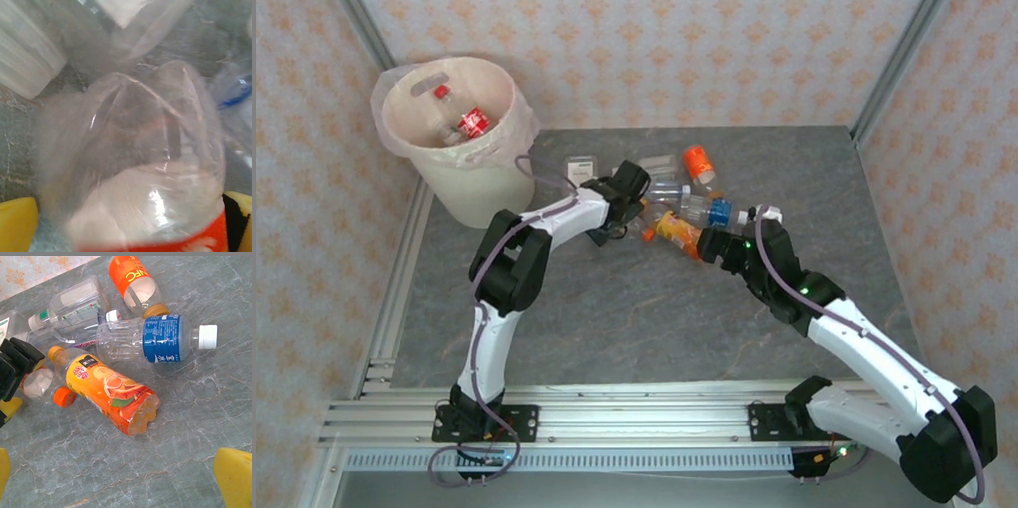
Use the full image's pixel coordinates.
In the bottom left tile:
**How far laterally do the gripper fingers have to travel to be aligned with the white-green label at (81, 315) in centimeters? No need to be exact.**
left by 5 cm

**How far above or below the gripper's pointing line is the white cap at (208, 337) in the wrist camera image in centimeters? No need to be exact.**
up by 1 cm

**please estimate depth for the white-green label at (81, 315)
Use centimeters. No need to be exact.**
37 cm

